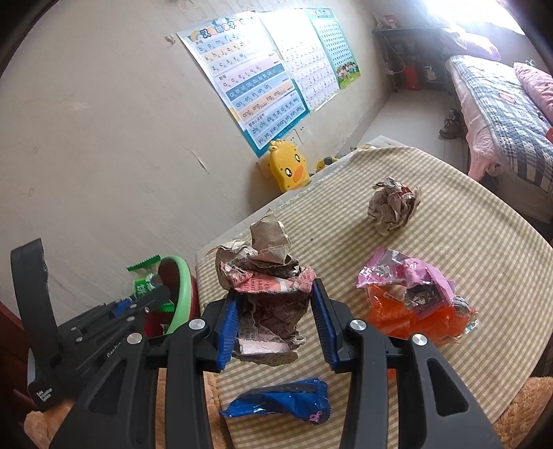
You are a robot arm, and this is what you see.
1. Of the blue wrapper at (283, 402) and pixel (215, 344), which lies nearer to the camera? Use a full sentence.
Of the two, the blue wrapper at (283, 402) and pixel (215, 344), the one nearest the camera is pixel (215, 344).
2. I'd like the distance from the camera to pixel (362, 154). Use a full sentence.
Measured from the camera, pixel (362, 154) is 405 mm away.
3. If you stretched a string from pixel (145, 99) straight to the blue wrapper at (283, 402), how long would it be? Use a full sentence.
Pixel (145, 99) and the blue wrapper at (283, 402) are 717 mm apart.
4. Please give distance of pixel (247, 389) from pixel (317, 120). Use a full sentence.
Going straight from pixel (247, 389) to pixel (317, 120) covers 1086 mm.
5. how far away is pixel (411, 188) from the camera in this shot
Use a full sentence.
In camera coordinates, pixel (411, 188) has a depth of 310 mm.
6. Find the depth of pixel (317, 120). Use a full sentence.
Relative to the camera, pixel (317, 120) sits at a depth of 948 mm.
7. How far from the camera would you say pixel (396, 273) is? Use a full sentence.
The estimated depth of pixel (396, 273) from the camera is 224 mm.
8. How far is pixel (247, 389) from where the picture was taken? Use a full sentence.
The distance from the camera to pixel (247, 389) is 223 mm.
